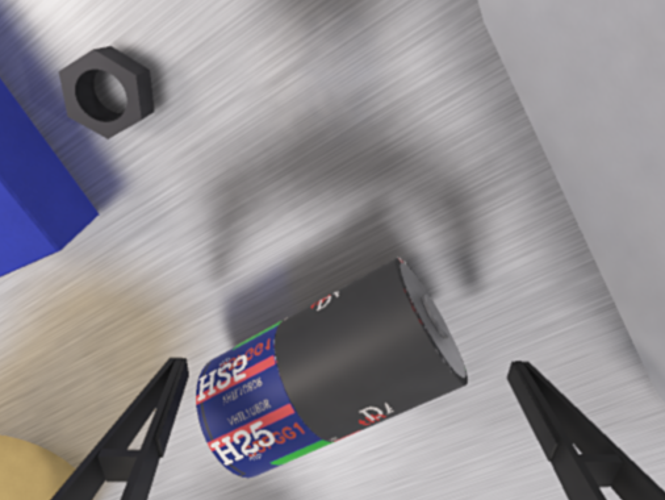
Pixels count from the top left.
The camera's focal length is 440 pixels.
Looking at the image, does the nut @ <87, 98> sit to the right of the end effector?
No.

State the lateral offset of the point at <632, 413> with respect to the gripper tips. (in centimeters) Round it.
9 cm to the right.

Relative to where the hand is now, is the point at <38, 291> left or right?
Left.

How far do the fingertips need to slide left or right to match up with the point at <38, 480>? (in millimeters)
101 mm to the left.

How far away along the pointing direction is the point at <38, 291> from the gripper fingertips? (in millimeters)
Approx. 22 mm.

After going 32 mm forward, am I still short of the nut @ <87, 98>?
No.

